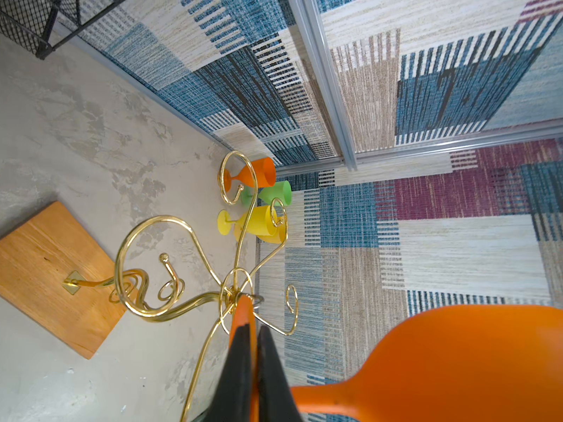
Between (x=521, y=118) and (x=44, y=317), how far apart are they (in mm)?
1094

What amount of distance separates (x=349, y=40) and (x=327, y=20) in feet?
0.203

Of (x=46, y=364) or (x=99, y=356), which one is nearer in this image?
(x=46, y=364)

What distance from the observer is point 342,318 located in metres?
0.839

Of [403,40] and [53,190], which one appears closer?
[53,190]

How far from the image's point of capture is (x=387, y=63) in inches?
19.47

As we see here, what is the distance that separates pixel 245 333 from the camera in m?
0.083

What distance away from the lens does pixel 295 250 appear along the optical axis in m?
0.947

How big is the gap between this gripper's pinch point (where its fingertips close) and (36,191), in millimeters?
419

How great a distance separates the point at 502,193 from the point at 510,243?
0.431 ft

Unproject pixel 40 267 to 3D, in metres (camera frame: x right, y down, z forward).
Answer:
(-0.344, 0.076, 0.298)

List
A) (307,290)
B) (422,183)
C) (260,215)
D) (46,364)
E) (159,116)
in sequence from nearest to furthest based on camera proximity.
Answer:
(46,364) < (159,116) < (260,215) < (422,183) < (307,290)

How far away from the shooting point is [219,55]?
0.460m

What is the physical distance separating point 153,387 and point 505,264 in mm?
915

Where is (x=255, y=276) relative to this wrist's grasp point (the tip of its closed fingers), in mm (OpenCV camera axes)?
(-97, 194, 844)

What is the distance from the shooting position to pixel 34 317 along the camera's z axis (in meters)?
0.289

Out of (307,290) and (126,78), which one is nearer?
(126,78)

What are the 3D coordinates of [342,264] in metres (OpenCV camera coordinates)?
(0.206, 0.174, 0.869)

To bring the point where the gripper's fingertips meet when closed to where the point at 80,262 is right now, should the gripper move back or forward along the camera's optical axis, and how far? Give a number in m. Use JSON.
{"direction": "forward", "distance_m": 0.250}

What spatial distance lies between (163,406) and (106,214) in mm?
411

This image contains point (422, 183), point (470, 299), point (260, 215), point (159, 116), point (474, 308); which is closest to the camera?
point (474, 308)

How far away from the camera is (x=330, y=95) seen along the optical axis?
1.645 ft

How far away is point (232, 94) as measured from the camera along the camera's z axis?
0.570 m

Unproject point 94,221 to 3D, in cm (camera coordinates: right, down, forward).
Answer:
(-33.3, 1.8, 38.1)

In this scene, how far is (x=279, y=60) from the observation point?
48.3 centimetres

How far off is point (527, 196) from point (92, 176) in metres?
1.046

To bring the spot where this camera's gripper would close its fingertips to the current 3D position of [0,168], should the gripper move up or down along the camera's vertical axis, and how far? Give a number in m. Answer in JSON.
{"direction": "up", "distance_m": 0.102}
